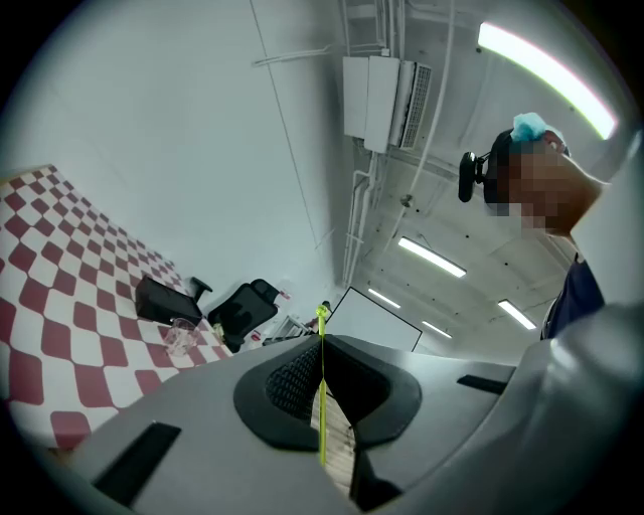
**How far into the scene is the point at (269,254), counting from the camera (m)? Just the number.**
1.79

**Is the point at (220,186) at less than 0.6 metres from the camera?**
no

**Estimate the camera's range to the point at (400,320). Use m. Just the number.**
1.79

**Depth of the point at (352,211) from the viewer (m)? Just the number.**
2.37

**Compute the depth difference, the point at (416,287) minus the point at (455,246). Use m. Just the number.**
1.89

**Can you tell how far the point at (354,277) is from the camera (m)? Just the number.**
5.13

